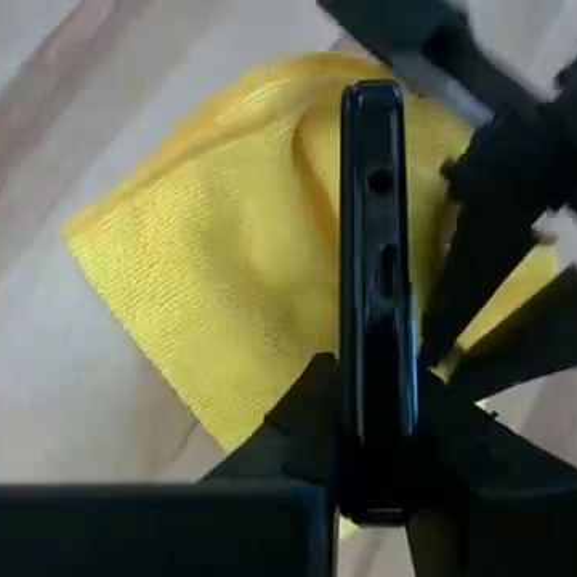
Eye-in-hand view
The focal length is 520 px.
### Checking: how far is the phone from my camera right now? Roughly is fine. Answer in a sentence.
The depth of the phone is 3 inches.

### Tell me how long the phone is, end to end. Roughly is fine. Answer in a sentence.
In the real world, the longest dimension of the phone is about 3 inches.

